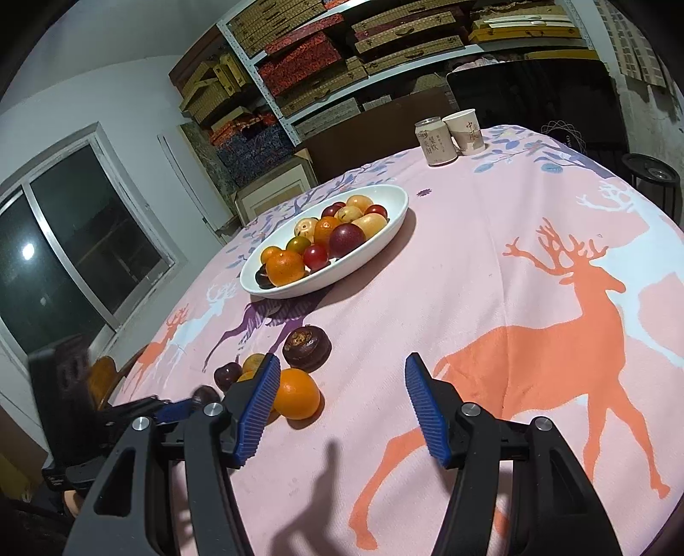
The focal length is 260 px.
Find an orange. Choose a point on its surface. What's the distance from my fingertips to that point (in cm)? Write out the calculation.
Where the fingertips would meet: at (346, 364), depth ≈ 12.9 cm
Orange: at (286, 265), depth ≈ 29.7 cm
Ahead = object depth - fingertip depth = 29.7 - 12.9 = 16.8 cm
Right of the fingertips ≈ -6.7 cm
Down from the fingertips ≈ -6.7 cm
Total distance = √(ahead² + right² + down²) = √(16.8² + (-6.7)² + (-6.7)²) = 19.3 cm
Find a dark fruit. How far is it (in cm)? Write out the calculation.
Location: (347, 236)
Edge pixels: (328, 249), (360, 228)
Span in pixels = √((360 - 328)² + (249 - 228)²) = 38 px
Physical span ≈ 3.8 cm
Distance from the camera = focal length · physical span / span in pixels = 260 · 3.8 / 38 = 26.0 cm
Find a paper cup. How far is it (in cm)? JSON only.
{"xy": [464, 128], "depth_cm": 38.3}
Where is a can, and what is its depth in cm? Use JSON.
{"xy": [433, 134], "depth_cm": 40.1}
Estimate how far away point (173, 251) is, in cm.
132.9
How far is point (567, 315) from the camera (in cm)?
12.8
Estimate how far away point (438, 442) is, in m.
0.070
